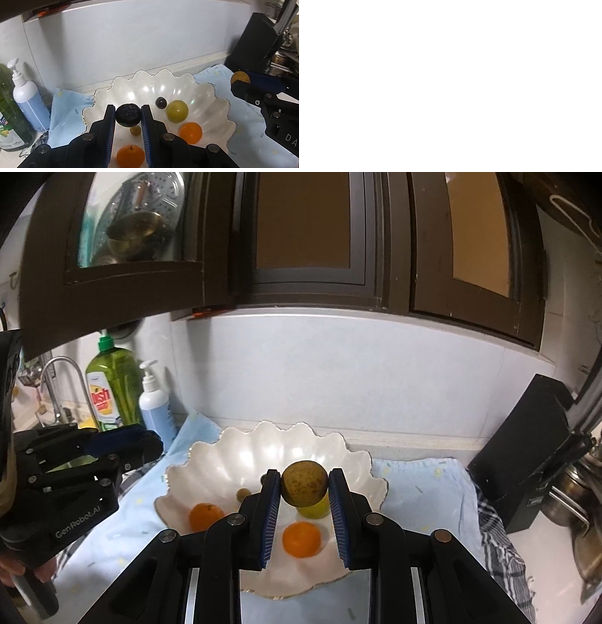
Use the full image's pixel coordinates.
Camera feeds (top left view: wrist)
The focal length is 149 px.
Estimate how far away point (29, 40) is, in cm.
26.4
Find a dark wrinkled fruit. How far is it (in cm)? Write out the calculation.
Position in the image: (128, 114)
Edges: (128, 103), (128, 127)
Span in pixels = 127 - 103 = 24 px
True span ≈ 2.0 cm
Depth = focal length * true span / span in pixels = 149 * 2.0 / 24 = 12.4 cm
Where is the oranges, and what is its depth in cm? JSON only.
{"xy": [130, 157], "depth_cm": 20.9}
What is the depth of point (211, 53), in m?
0.46
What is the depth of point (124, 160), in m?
0.21
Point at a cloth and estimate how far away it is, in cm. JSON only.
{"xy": [66, 107], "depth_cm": 33.3}
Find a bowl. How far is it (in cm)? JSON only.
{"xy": [214, 100], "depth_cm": 27.8}
